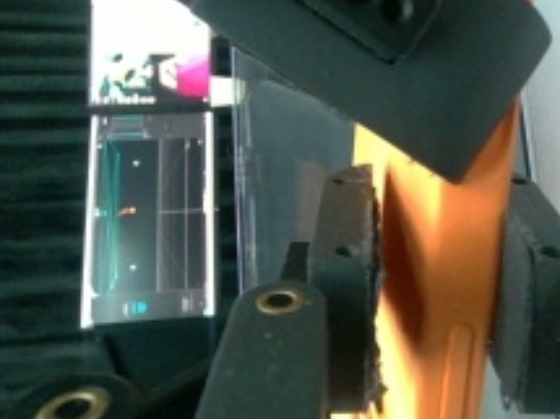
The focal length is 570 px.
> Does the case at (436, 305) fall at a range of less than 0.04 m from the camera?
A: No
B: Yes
A
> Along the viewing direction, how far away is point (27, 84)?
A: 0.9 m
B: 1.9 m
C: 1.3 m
B
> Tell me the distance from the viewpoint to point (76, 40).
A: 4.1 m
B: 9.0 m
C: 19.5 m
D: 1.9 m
D
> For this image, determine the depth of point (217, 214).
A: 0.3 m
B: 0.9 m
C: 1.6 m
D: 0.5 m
C
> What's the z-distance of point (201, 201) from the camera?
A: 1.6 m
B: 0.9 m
A
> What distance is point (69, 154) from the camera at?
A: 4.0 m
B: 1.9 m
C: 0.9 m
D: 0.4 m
B
